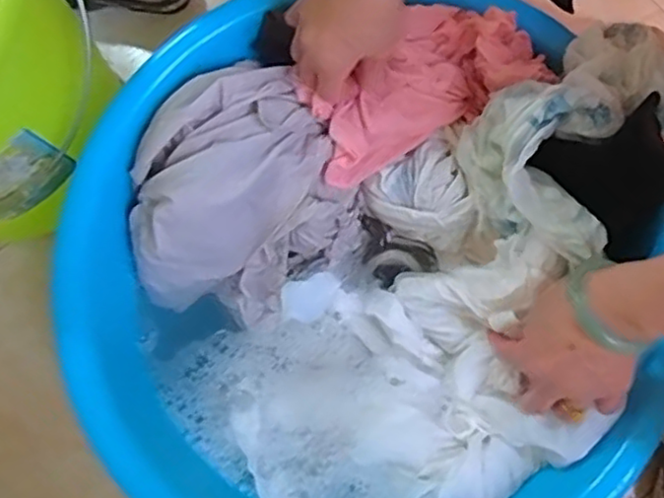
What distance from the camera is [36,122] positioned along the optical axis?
535mm

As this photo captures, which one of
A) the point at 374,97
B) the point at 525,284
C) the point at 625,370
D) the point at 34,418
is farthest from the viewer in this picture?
the point at 34,418

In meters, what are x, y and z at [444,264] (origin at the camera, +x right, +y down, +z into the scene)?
(0.101, 0.014, 0.595)

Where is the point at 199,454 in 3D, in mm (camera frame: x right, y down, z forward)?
(-109, 169, 587)

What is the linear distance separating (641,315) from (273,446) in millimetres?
324

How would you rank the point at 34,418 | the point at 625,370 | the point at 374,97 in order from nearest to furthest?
the point at 625,370
the point at 374,97
the point at 34,418

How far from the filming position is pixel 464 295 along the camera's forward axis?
54.5 cm

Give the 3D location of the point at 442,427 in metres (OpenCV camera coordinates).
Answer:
(0.093, 0.147, 0.569)

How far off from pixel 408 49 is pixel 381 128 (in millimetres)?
69

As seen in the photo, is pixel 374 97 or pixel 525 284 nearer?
pixel 525 284

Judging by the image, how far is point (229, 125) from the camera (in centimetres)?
56.1

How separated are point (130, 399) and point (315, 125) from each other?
0.277 m

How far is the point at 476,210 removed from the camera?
21.85 inches

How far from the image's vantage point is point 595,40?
0.524m

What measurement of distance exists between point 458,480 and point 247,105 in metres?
0.344

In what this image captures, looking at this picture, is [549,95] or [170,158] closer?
[549,95]

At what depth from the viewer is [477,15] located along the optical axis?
54.9 cm

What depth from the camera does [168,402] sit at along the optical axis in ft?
1.955

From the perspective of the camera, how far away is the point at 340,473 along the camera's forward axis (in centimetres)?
57.6

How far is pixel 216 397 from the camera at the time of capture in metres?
0.595

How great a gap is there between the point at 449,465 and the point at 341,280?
0.571 ft

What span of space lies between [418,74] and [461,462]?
311 millimetres
